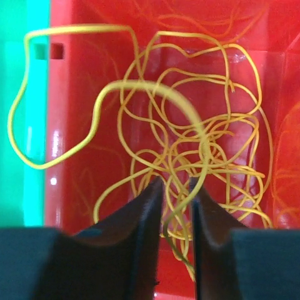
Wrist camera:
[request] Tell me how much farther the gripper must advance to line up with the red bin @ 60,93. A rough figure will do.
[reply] Roughly 1 cm.
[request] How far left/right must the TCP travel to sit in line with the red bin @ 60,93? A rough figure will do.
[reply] Left: 5 cm.
